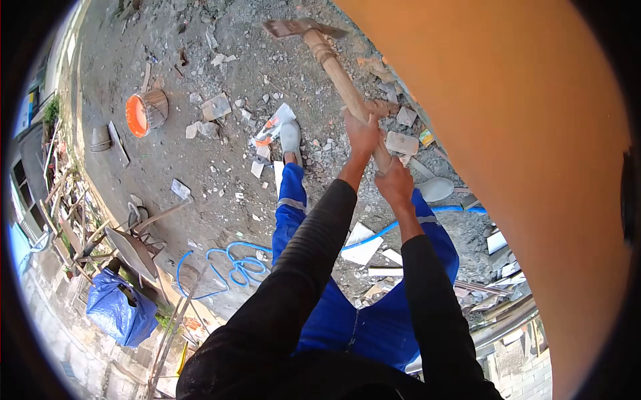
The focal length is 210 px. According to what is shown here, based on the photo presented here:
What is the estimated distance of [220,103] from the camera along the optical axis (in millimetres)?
974

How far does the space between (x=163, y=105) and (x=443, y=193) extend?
1743mm

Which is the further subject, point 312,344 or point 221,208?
point 221,208

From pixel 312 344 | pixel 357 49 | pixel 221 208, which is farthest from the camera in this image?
pixel 221 208

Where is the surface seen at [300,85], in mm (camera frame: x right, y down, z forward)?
(-106, -510, 825)

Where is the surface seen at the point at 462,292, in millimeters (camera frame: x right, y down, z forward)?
(1157, 791, 1294)

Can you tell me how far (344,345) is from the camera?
0.405 meters

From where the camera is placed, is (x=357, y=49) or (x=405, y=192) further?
(x=357, y=49)

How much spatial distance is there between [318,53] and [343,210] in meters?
0.406

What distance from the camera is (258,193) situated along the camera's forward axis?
4.196 feet

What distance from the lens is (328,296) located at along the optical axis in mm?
513

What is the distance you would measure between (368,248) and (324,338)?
0.969 meters

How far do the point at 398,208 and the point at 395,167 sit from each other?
105 millimetres

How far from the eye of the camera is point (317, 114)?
0.882 meters

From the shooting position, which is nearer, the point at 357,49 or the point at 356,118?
the point at 356,118

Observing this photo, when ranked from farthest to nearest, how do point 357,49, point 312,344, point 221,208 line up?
point 221,208
point 357,49
point 312,344

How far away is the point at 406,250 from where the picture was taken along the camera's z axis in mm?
385

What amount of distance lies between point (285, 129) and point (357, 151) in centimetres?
59.9

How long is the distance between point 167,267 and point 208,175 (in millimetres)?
2866

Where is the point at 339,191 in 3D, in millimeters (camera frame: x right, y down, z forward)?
(30, -13, 390)

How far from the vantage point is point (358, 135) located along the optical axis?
1.440 feet

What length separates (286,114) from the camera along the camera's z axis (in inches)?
36.48

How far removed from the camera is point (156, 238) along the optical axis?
7.010 ft
